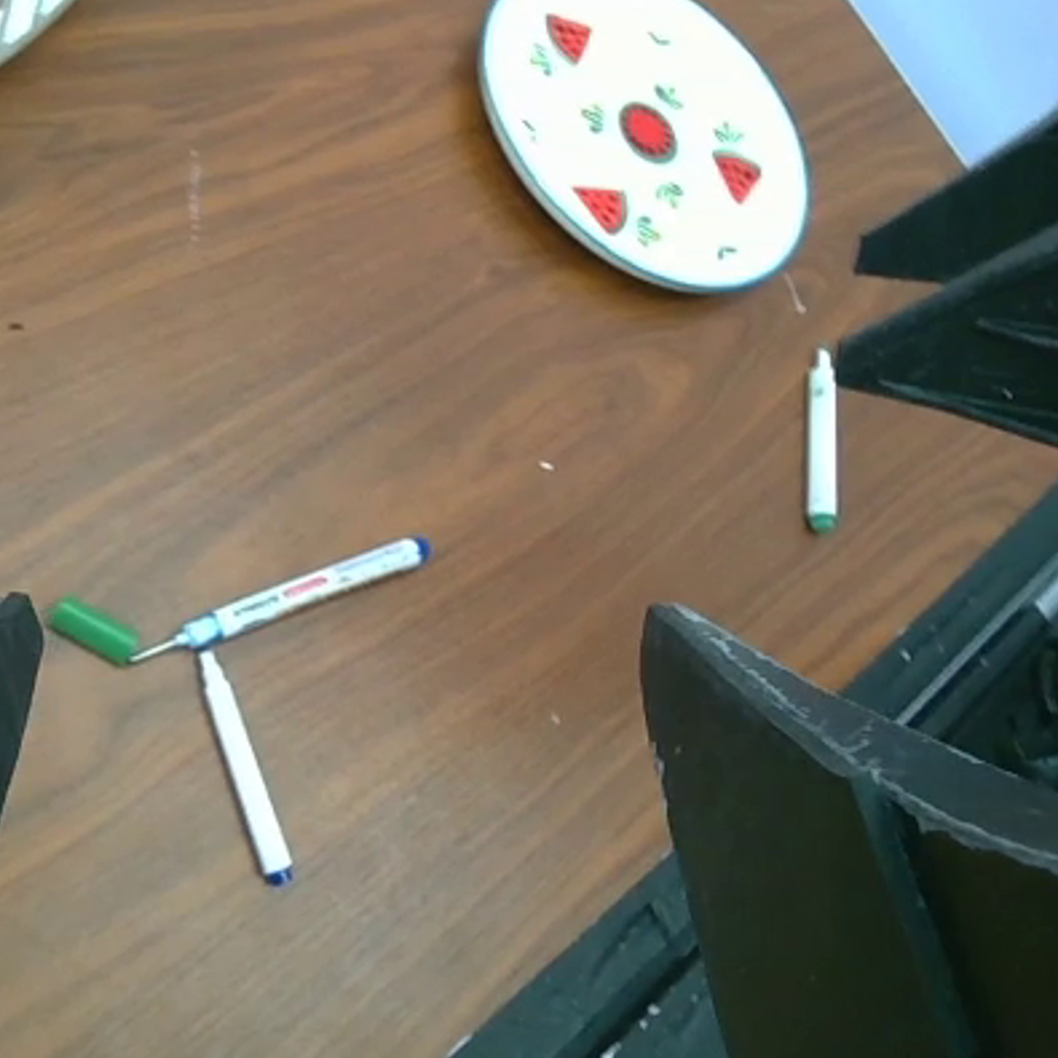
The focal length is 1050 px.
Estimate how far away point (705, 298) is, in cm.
55.1
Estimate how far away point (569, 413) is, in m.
0.485
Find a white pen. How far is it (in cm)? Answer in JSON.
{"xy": [218, 689], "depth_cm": 36.8}
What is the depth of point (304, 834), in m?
0.368
